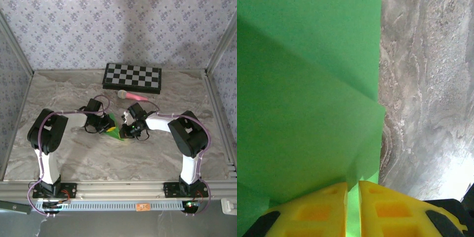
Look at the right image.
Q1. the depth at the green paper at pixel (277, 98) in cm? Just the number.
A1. 5.2

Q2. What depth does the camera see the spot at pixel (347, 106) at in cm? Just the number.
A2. 7.1

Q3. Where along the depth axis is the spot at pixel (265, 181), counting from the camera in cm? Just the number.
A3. 5.9

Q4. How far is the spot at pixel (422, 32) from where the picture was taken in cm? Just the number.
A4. 9.2

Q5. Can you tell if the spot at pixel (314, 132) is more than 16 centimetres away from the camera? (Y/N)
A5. N

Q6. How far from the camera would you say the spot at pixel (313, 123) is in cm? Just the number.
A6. 6.4

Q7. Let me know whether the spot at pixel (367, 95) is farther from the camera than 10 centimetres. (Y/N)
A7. N

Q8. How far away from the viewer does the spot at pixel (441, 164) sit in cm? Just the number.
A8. 22.0

